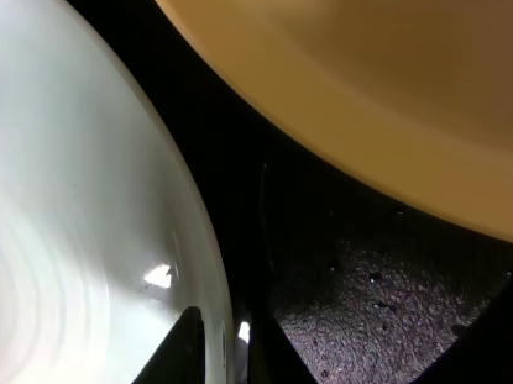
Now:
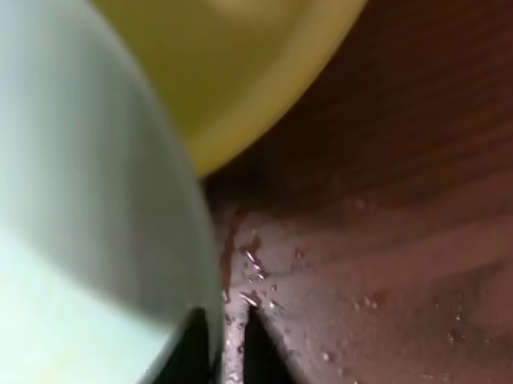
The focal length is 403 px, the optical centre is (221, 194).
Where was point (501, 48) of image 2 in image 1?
out of view
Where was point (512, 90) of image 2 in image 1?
out of view
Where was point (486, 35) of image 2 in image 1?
out of view
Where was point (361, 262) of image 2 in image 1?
out of view
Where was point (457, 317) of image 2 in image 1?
out of view
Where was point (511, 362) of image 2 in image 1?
out of view
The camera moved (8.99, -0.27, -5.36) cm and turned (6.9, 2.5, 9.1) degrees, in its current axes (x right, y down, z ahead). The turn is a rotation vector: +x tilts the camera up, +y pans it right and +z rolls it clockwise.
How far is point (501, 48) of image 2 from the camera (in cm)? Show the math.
Match in image 1: out of view, so can't triangulate
Depth ≈ 12.8 cm
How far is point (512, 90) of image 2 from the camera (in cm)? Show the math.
Match in image 1: out of view, so can't triangulate
Depth ≈ 13.0 cm
